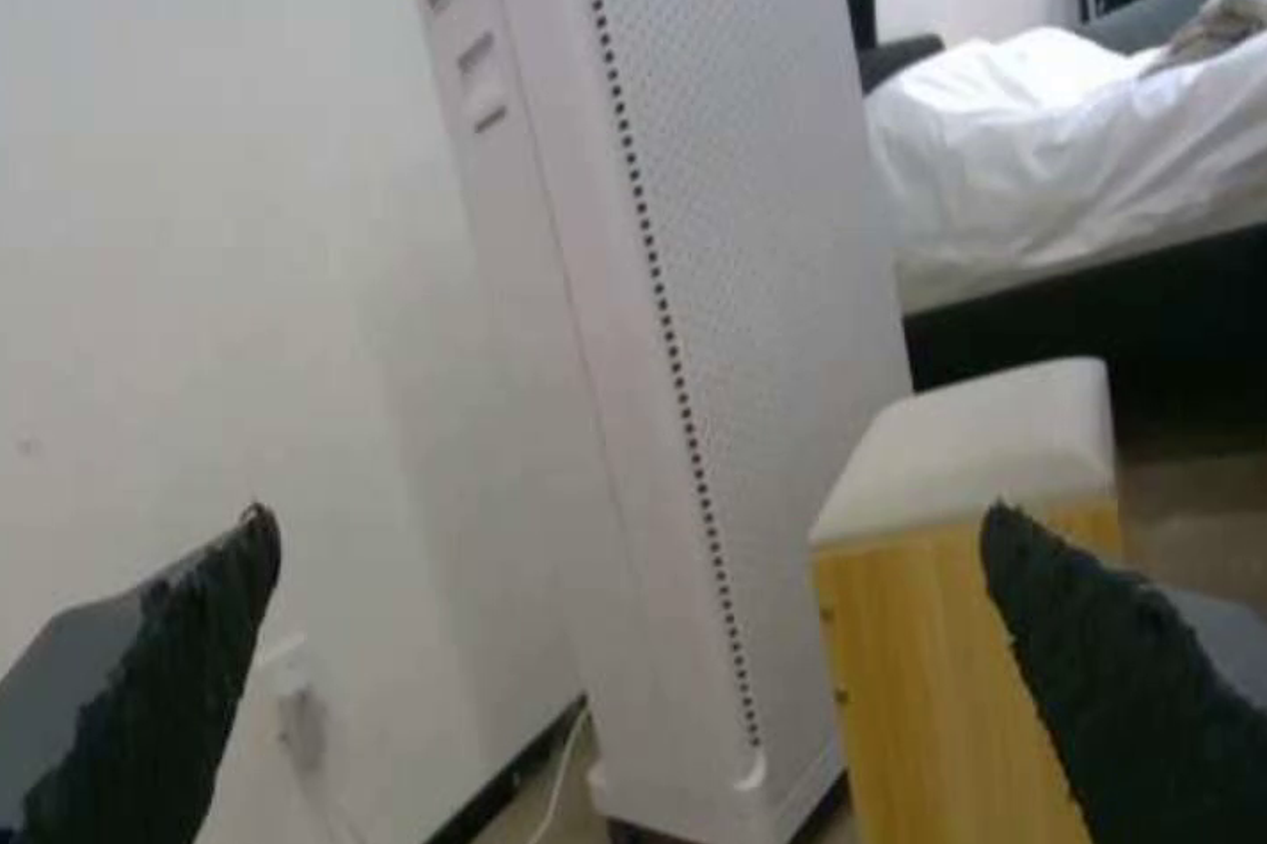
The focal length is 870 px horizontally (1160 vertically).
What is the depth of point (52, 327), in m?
1.087
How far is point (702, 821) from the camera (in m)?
1.144
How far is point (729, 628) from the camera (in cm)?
103.3
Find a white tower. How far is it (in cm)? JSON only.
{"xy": [669, 352], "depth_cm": 96.4}
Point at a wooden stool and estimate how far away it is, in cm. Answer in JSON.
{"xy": [981, 706], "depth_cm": 72.1}
